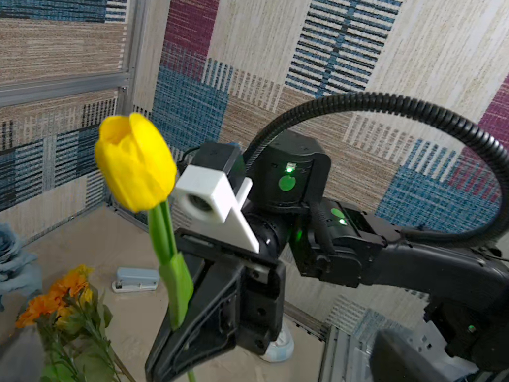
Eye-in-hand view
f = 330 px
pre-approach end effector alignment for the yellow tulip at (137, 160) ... left 35mm / up 22mm
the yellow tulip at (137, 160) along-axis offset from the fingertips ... 67mm
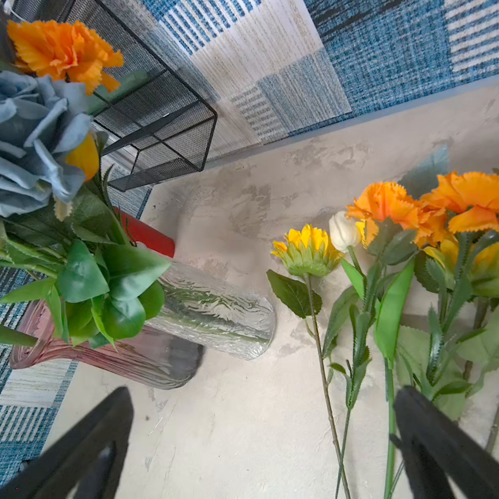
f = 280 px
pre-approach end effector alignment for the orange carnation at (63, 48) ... left 141mm / up 116mm
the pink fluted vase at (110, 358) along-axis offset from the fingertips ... 194mm
